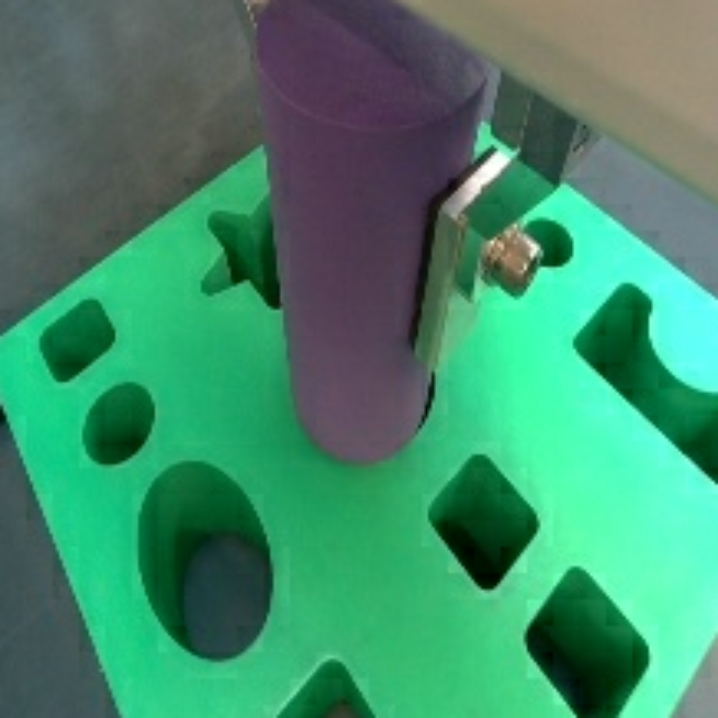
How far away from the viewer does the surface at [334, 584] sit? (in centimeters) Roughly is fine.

Around 16 cm.

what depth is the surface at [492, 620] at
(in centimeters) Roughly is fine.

Around 15 cm.

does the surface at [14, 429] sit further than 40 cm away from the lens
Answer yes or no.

No.

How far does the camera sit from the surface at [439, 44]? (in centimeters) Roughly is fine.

Around 11 cm.

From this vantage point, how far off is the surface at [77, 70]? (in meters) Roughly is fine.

Around 0.26 m.

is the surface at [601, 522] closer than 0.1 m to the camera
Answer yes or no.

No.

